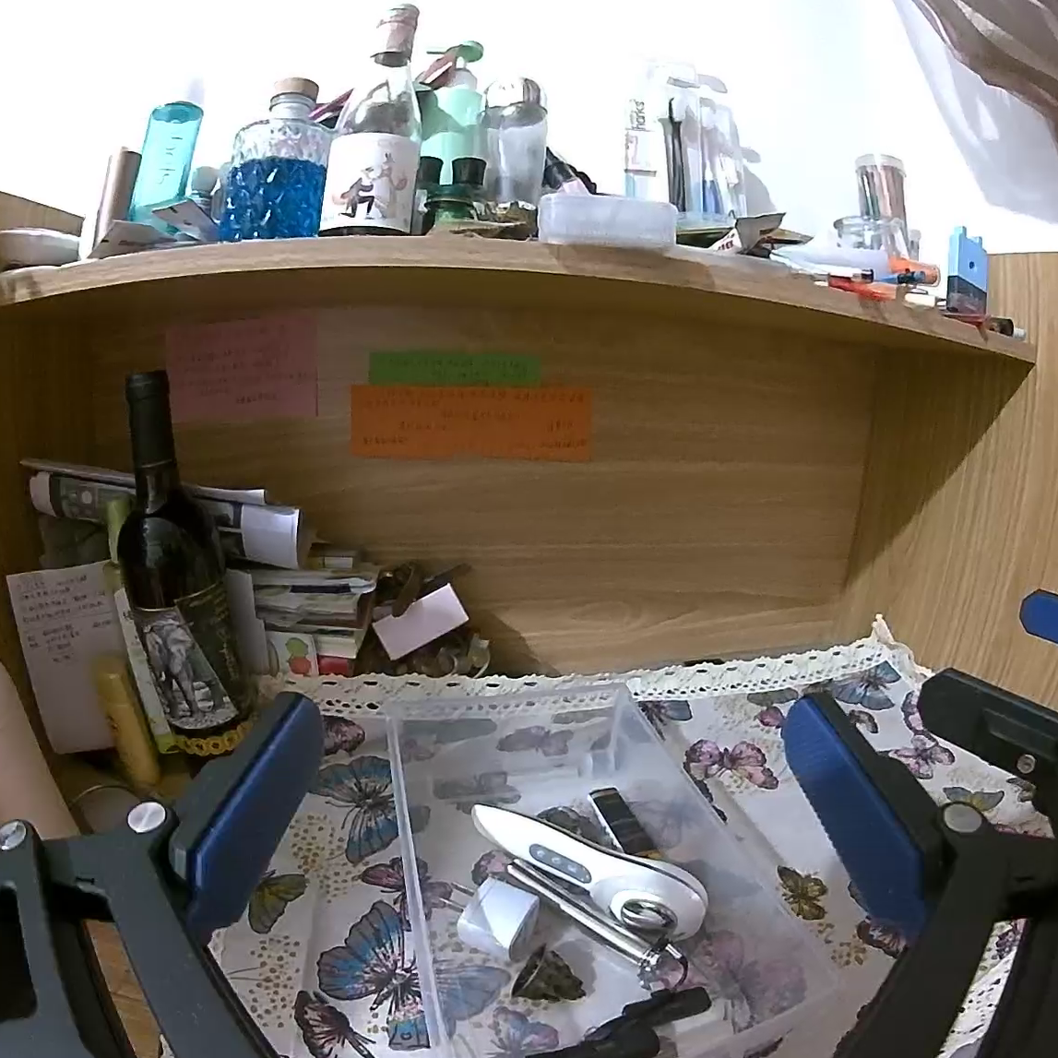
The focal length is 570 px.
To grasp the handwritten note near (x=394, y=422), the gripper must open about 0.06m.
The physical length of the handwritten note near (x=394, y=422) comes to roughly 0.20m.
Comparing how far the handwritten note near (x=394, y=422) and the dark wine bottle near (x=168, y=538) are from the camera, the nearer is the dark wine bottle.
